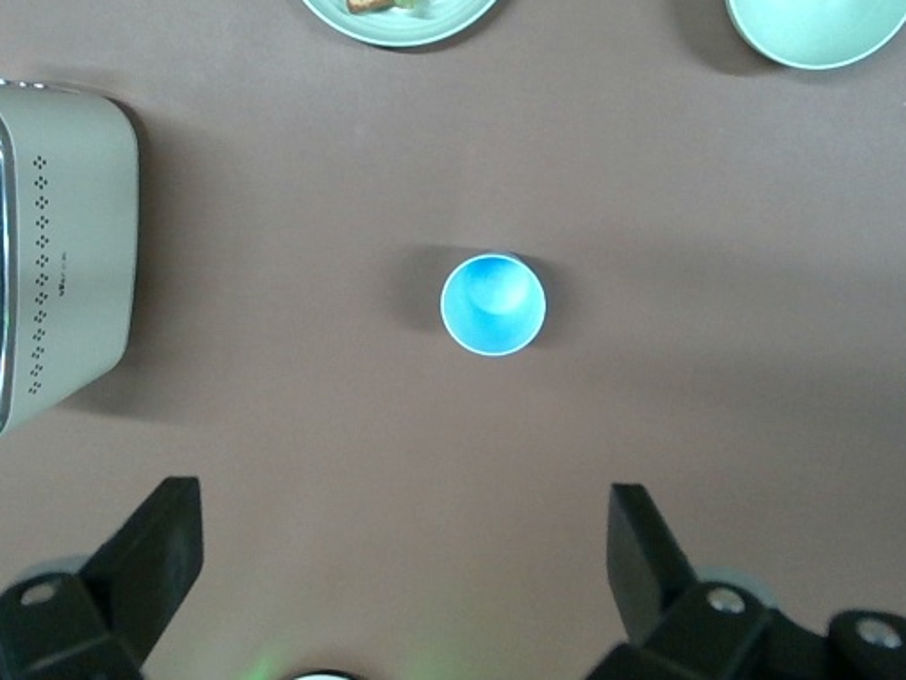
Query: Please say which way the toaster near 6,181 must be moved horizontally for it to be centred in this photo.
[A] right
[B] left
Result: A
Query: Which side is the toaster near 6,181 on compared to the sky-blue cup near 493,304 in the image, right or left?
[A] left
[B] right
Result: A
Query: Can you tell me if the sky-blue cup near 493,304 is too wide for a gripper that opens to 0.17 metres?
[A] Yes
[B] No
Result: B
